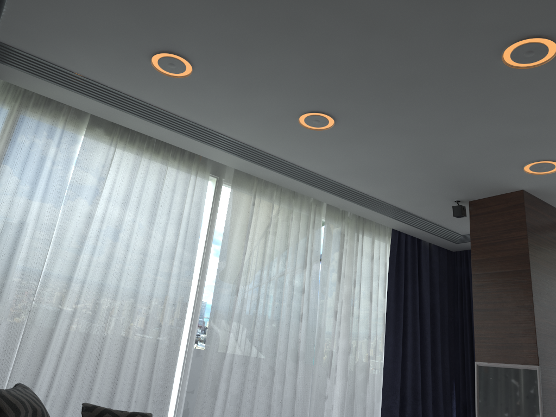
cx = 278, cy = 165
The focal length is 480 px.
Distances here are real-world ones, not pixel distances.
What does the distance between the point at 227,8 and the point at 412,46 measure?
959 millimetres

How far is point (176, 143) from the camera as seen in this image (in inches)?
154

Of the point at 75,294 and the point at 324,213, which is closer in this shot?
the point at 75,294

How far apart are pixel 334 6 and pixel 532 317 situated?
2.79 metres

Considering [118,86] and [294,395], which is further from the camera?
[294,395]

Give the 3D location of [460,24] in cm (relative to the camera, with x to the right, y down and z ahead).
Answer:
(87, -67, 227)

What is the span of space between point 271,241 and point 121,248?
1.36 metres

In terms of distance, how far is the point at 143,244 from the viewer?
3.67 meters

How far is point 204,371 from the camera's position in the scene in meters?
3.68

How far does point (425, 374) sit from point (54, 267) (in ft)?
12.7

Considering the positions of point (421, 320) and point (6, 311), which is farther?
point (421, 320)

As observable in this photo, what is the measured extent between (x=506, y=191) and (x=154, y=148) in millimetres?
2964

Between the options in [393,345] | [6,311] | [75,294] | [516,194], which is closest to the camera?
[6,311]

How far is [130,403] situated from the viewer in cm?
334

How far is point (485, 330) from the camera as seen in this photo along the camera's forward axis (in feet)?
12.5

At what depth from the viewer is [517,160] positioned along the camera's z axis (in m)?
3.48

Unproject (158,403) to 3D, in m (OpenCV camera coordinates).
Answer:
(-0.87, 1.72, 3.47)

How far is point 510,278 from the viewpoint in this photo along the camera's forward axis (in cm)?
378

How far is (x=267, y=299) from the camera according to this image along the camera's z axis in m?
4.17

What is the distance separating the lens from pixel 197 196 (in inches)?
161

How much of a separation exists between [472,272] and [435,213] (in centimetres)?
79

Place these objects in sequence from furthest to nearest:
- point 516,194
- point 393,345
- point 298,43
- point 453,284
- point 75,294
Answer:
point 453,284 → point 393,345 → point 516,194 → point 75,294 → point 298,43

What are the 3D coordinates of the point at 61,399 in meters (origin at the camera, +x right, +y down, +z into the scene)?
(-1.40, 1.52, 3.11)
